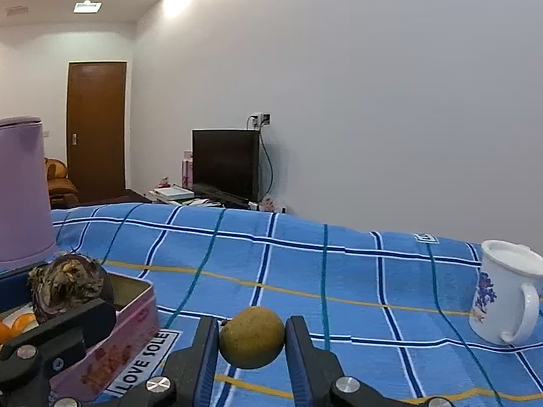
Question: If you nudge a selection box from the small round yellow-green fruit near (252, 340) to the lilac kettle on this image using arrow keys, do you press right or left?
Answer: left

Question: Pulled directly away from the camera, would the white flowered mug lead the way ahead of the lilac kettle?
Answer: no

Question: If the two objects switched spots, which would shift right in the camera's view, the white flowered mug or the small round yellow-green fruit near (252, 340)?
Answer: the small round yellow-green fruit

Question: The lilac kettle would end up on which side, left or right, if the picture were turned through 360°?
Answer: left

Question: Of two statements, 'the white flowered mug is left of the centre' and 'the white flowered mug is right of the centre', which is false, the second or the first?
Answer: the first

